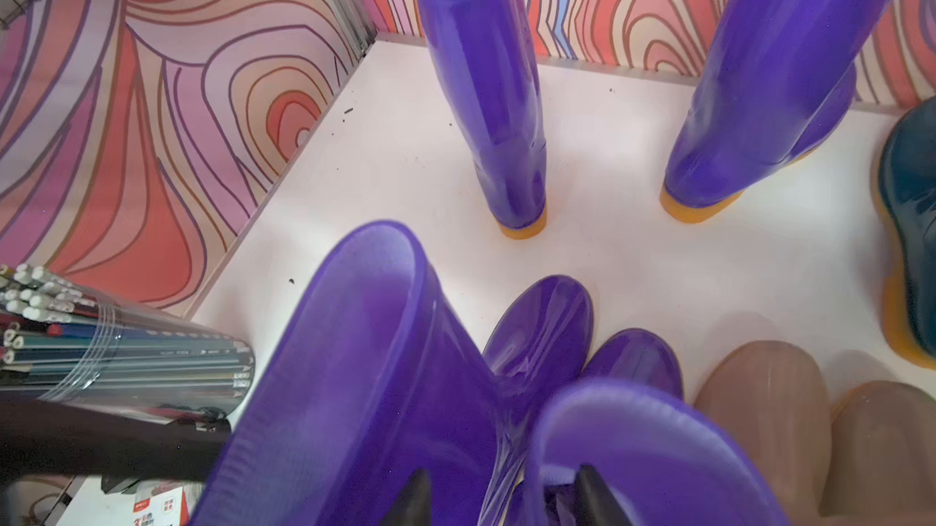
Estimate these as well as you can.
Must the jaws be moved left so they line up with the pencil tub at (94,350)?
Yes
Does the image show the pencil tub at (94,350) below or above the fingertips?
Above
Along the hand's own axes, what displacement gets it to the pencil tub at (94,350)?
Left by 29.5 cm / down by 7.9 cm / forward by 15.3 cm
